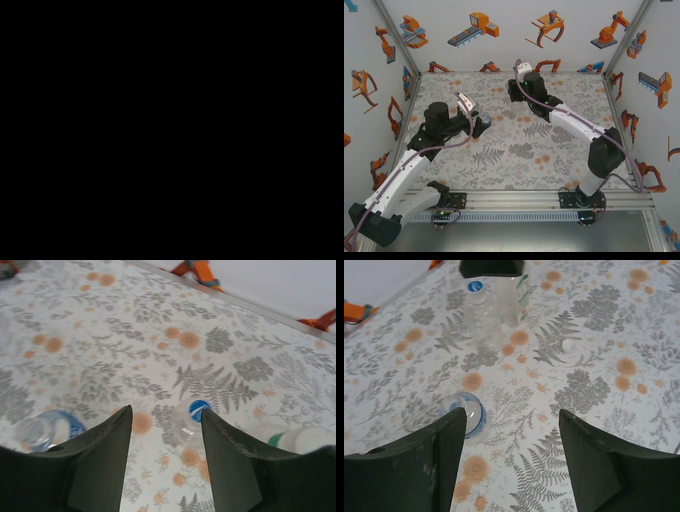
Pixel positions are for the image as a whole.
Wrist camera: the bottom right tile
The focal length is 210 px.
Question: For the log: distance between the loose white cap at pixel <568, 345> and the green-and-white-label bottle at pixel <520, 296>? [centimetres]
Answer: Roughly 14.3 cm.

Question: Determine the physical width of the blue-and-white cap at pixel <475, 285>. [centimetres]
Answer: Roughly 2.7 cm.

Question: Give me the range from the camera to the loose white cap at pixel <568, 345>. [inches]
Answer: Roughly 17.4 in.

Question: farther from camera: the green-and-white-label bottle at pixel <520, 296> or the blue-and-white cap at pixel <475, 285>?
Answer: The green-and-white-label bottle.

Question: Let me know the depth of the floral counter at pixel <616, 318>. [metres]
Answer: Roughly 0.480 m.

